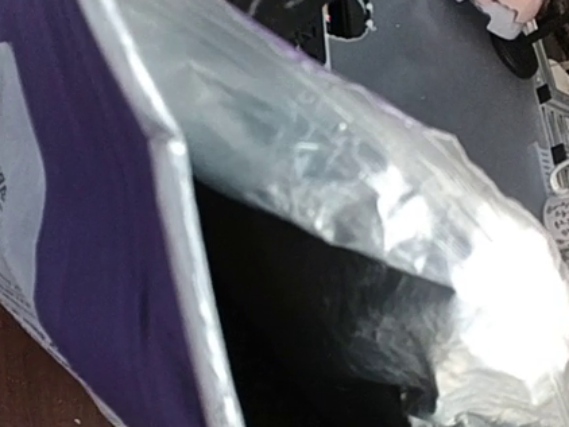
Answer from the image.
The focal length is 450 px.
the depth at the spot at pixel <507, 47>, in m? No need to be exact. roughly 0.64 m
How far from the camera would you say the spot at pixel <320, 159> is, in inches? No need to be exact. roughly 3 in
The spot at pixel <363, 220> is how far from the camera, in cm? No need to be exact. roughly 7 cm
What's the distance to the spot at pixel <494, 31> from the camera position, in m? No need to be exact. roughly 0.62 m
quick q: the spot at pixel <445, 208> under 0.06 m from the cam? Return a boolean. false
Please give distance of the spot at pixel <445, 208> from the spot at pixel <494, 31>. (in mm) roughly 687 mm
